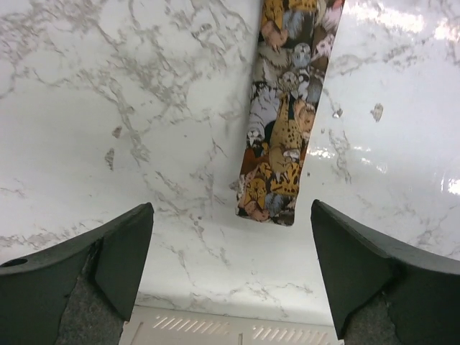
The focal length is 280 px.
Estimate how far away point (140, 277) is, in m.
0.129
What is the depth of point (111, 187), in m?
0.208
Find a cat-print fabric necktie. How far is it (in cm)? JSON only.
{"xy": [297, 31], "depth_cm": 15.8}
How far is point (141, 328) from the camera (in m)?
0.221
